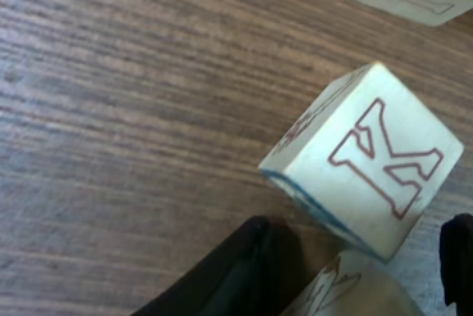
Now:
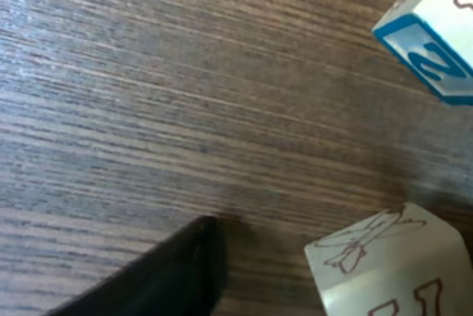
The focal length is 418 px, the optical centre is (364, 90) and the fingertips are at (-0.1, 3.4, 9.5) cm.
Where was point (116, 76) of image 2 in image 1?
out of view
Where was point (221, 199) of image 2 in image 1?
out of view
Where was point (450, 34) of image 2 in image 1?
[325, 195]
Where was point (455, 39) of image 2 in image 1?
[330, 200]
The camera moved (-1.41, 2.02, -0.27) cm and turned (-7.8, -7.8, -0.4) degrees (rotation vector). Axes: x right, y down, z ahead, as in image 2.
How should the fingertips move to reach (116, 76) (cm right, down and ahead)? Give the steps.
Match in image 1: out of view, so can't triangulate
Estimated depth ≈ 9.6 cm
Right of the camera = (x − centre x) × depth ÷ focal length = (116 − 364) × 9.6 ÷ 418 = -5.7 cm
Down from the camera = (y − centre y) × depth ÷ focal length = (76 − 90) × 9.6 ÷ 418 = -0.3 cm
From the fingertips = (right, down, depth) − fingertips = (-5.7, -0.3, 9.6) − (-0.1, 3.4, 9.5) = (-5.6, -3.7, 0.1) cm
Between the fingers? no
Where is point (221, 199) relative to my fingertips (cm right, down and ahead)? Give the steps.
Match in image 1: out of view, so can't triangulate
Estimated depth ≈ 10.1 cm
Right of the camera = (x − centre x) × depth ÷ focal length = (221 − 364) × 10.1 ÷ 418 = -3.5 cm
Down from the camera = (y − centre y) × depth ÷ focal length = (199 − 90) × 10.1 ÷ 418 = 2.6 cm
From the fingertips = (right, down, depth) − fingertips = (-3.5, 2.6, 10.1) − (-0.1, 3.4, 9.5) = (-3.4, -0.8, 0.6) cm
Between the fingers? maybe
